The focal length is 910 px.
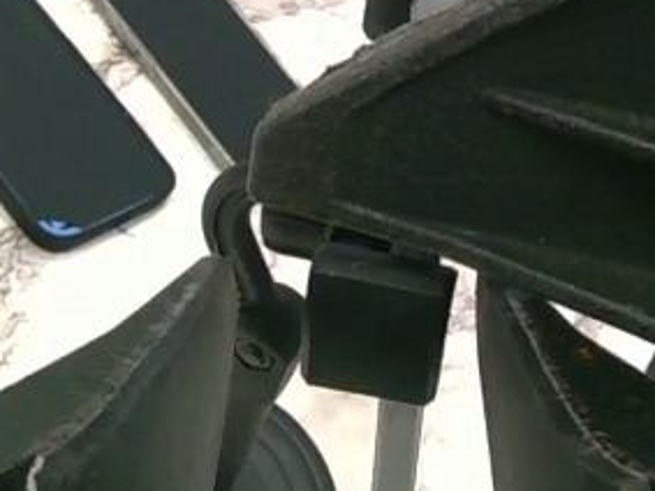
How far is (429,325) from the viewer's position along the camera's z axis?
139mm

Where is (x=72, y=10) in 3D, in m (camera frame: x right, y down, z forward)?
(-0.132, -0.123, 0.474)

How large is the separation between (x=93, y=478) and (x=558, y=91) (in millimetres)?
70

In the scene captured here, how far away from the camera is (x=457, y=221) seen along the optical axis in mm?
124

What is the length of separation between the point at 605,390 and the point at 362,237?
0.06m

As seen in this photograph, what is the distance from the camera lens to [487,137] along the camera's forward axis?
0.384 feet

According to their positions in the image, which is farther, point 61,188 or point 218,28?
point 218,28

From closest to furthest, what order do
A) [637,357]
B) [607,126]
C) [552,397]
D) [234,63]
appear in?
[552,397], [607,126], [234,63], [637,357]

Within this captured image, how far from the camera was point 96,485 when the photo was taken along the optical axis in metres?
0.09

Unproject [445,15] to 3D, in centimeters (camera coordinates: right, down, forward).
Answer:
(1.5, -3.0, 11.5)

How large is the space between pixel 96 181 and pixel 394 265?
0.30 meters

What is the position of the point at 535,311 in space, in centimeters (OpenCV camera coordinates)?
(2.7, 0.8, 11.5)

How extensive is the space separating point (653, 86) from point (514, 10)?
0.065 ft

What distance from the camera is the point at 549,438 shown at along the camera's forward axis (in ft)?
0.27

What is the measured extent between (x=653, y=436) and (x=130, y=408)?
5.0cm

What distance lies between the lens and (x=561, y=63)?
0.11m

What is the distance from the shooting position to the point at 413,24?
11.9 cm

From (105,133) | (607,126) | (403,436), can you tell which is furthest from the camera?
(105,133)

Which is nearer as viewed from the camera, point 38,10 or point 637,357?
point 38,10

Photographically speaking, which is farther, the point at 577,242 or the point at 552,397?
the point at 577,242

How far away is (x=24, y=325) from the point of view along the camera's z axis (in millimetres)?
372

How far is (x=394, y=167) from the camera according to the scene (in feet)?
0.40
